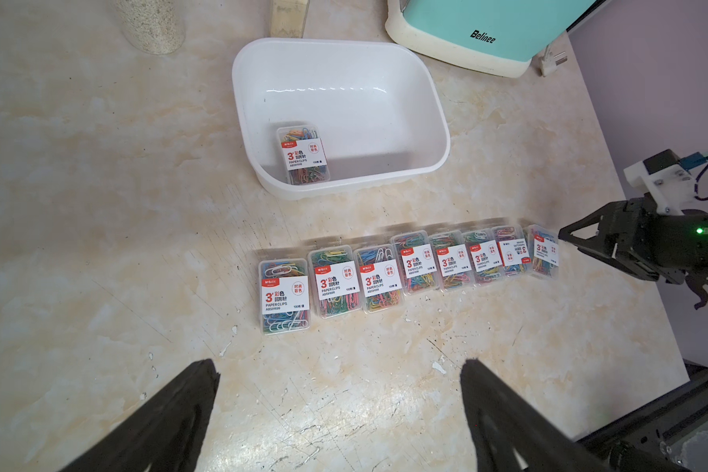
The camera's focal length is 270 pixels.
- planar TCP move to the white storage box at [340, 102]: 1 cm right, then 7 cm up.
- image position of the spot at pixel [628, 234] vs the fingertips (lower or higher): Higher.
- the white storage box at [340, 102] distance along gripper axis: 33 cm.
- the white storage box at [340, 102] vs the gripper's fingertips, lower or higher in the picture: Higher.
